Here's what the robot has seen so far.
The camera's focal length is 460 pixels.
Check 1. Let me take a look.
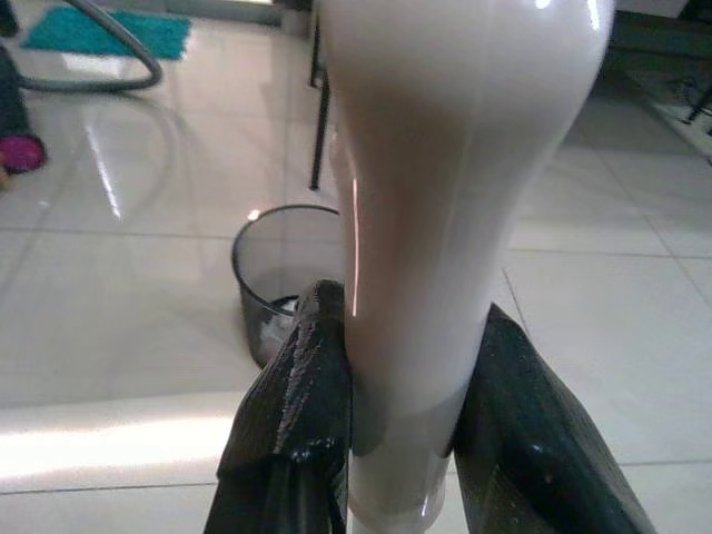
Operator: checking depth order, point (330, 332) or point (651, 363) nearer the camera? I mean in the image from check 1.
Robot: point (330, 332)
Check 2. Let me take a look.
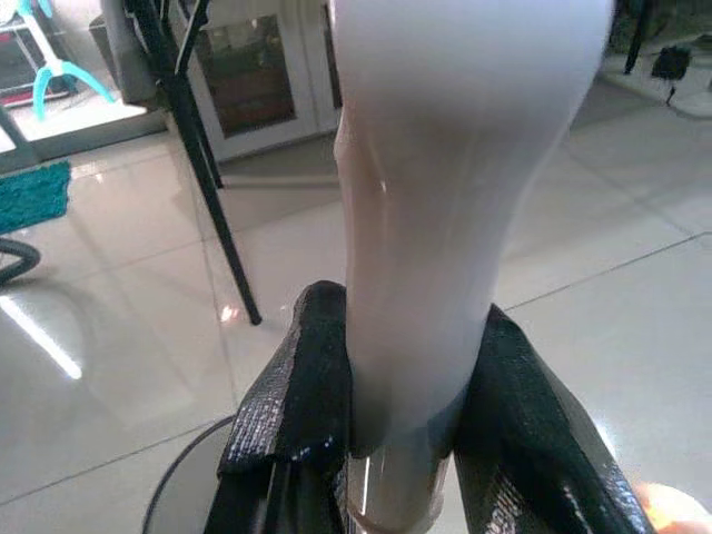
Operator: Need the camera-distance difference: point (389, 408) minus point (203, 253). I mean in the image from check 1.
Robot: about -908 millimeters
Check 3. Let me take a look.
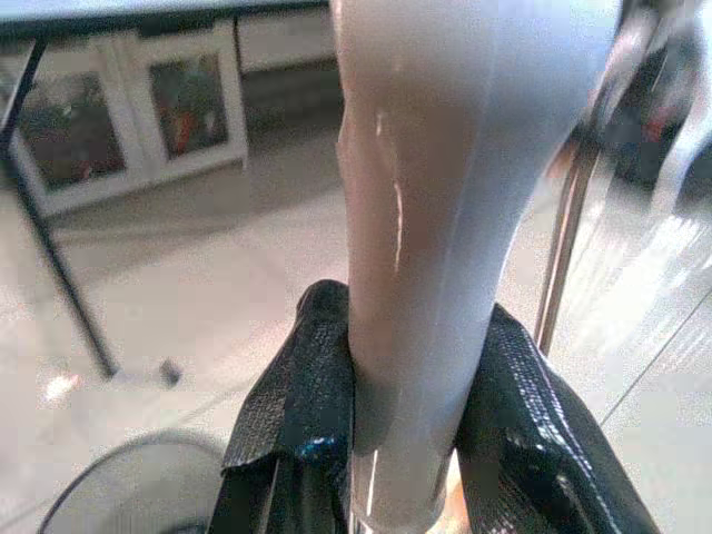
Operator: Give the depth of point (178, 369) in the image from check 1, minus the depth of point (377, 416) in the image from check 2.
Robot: 747 millimeters
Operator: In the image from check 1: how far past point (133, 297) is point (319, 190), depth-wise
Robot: about 281 millimeters
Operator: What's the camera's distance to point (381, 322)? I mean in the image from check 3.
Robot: about 61 millimeters
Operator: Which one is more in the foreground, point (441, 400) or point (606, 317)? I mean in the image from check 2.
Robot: point (441, 400)
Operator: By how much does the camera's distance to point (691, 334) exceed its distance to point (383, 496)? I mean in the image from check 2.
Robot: about 738 millimeters
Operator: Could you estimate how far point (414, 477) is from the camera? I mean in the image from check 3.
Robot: about 81 millimeters
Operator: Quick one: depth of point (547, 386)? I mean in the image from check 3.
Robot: about 63 millimeters
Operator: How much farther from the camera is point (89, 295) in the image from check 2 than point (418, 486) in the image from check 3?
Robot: 959 millimeters
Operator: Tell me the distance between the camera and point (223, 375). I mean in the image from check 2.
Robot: about 869 millimeters
